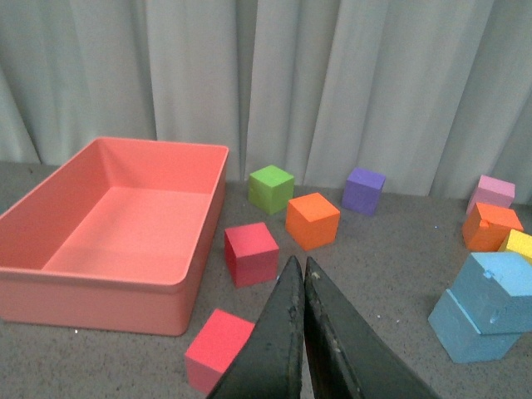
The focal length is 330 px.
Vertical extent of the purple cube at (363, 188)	6.5 centimetres
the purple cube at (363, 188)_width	6.5 centimetres
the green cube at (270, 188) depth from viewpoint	57.8 centimetres
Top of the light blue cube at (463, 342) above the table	5.5 centimetres
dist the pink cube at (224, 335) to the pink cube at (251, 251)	12.8 centimetres
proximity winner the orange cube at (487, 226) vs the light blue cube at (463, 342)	the light blue cube
